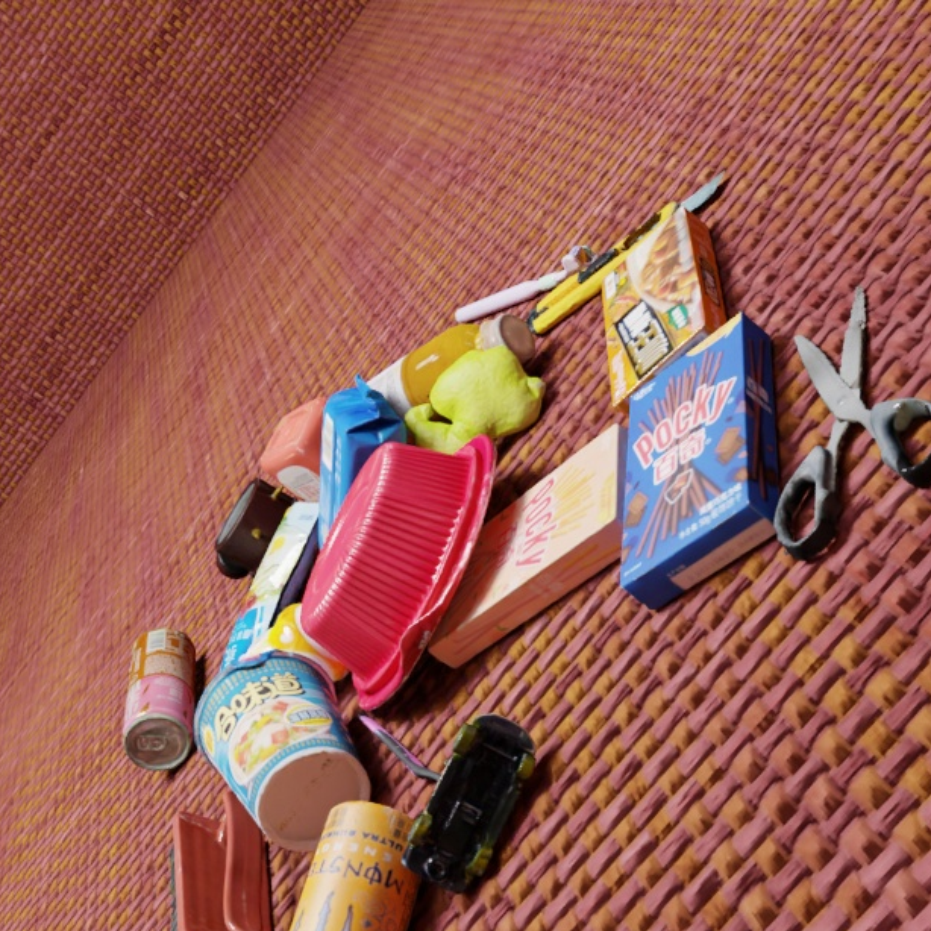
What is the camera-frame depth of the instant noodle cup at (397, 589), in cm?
89.0
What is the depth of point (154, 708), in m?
1.162
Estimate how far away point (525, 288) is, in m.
1.085
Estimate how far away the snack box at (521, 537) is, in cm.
81.8
